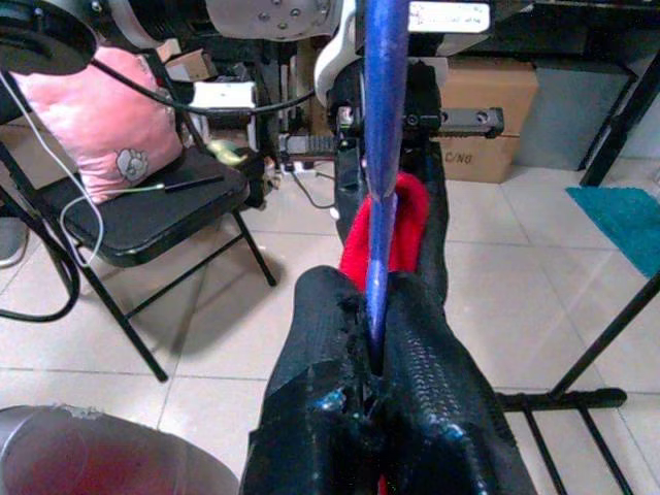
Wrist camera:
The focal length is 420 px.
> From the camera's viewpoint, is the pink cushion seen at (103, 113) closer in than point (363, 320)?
No.
